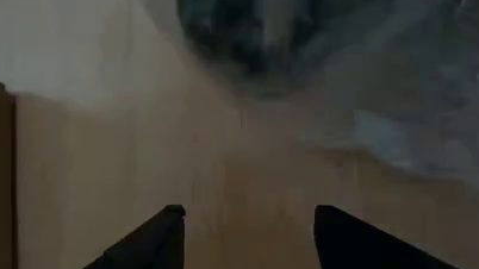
Operator: Moving forward 2 cm along where it's aimed, does the hand stay short of the wrap seen at column 400, row 69? (yes/no)
Robot: yes
Operator: Does the wrap seen at column 400, row 69 lie on the left-hand or right-hand side of the gripper?
Robot: Right!
